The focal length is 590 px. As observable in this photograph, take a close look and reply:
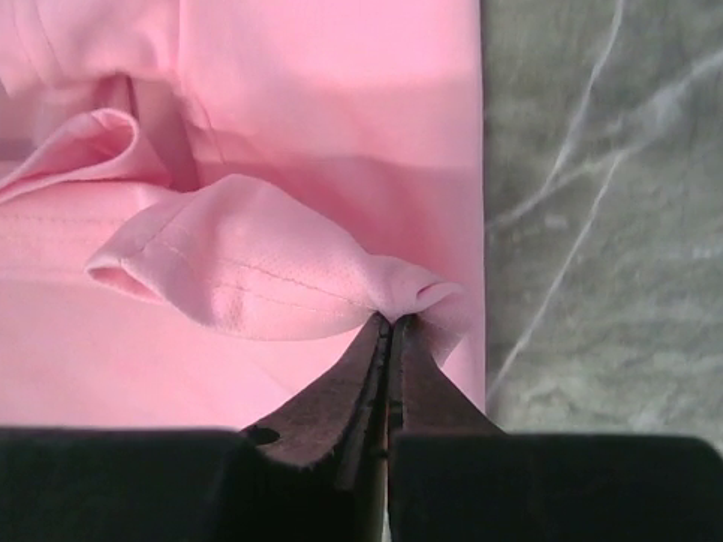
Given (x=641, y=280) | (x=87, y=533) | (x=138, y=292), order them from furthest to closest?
1. (x=641, y=280)
2. (x=138, y=292)
3. (x=87, y=533)

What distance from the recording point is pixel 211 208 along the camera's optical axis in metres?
0.163

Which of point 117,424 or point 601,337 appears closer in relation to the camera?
point 601,337

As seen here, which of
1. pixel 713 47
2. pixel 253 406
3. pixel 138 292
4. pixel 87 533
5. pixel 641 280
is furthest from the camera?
pixel 253 406

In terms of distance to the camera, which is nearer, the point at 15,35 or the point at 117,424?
the point at 15,35

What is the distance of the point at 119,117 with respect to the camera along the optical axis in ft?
0.634

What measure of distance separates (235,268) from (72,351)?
137 millimetres

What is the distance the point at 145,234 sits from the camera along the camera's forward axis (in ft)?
0.516

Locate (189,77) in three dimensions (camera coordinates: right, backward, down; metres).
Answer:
(-0.058, -0.201, -0.065)

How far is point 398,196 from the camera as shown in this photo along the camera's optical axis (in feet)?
0.693

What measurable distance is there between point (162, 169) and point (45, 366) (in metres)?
0.115

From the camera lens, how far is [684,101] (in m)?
0.192

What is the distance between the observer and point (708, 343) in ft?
0.765

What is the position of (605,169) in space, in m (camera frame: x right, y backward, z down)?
(0.089, -0.208, -0.037)

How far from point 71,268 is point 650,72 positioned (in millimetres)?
208

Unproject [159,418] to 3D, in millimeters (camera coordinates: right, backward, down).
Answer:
(-87, -263, 63)

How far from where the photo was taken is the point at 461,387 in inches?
9.71

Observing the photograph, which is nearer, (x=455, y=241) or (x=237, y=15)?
(x=237, y=15)

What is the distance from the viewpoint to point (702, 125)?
0.639 feet

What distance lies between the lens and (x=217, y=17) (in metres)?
0.193

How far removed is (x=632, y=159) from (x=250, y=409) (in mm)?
182

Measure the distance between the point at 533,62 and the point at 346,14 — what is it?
2.56 inches
